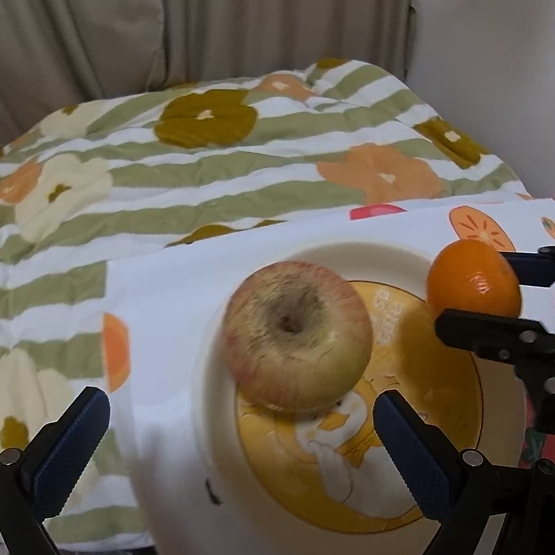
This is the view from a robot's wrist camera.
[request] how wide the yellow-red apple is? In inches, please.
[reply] Approximately 2.7 inches.
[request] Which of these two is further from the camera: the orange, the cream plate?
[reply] The cream plate.
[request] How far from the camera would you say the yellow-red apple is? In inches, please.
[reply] Approximately 4.9 inches.
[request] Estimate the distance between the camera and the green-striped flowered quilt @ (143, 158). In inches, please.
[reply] Approximately 24.5 inches.
